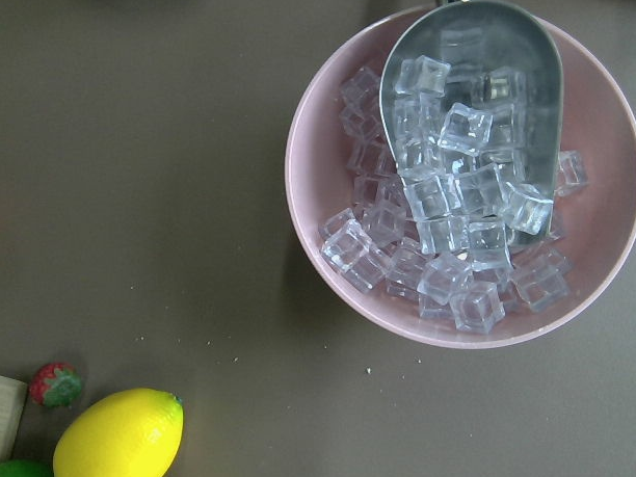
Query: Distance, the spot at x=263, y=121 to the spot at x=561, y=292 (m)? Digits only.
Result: 0.246
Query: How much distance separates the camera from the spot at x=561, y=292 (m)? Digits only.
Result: 0.279
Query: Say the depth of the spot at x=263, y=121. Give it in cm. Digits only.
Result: 38.3
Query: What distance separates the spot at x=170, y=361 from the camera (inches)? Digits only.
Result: 14.3
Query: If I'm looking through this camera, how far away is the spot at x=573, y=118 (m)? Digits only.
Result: 0.307
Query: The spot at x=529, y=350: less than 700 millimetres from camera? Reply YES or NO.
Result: YES
